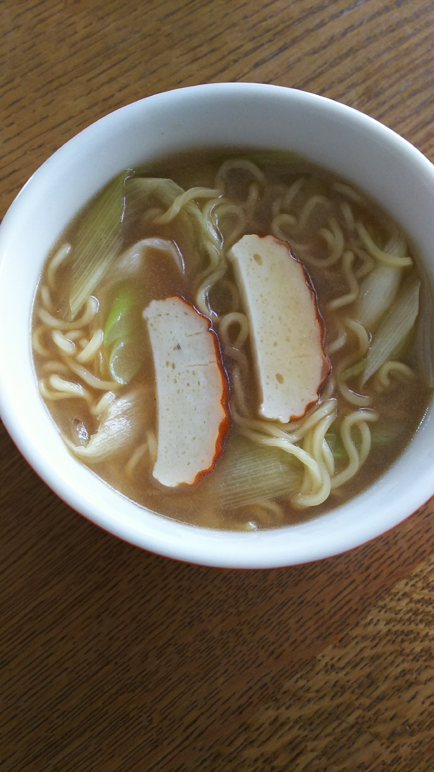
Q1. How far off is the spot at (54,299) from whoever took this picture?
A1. 281 millimetres

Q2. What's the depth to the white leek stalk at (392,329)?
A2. 283 millimetres

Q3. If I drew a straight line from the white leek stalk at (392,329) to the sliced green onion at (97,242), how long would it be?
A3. 105 millimetres

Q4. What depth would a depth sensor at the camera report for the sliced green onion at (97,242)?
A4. 282 millimetres

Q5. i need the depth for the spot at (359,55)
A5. 294 millimetres

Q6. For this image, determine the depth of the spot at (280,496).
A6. 275 millimetres

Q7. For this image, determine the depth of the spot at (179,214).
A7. 285 millimetres

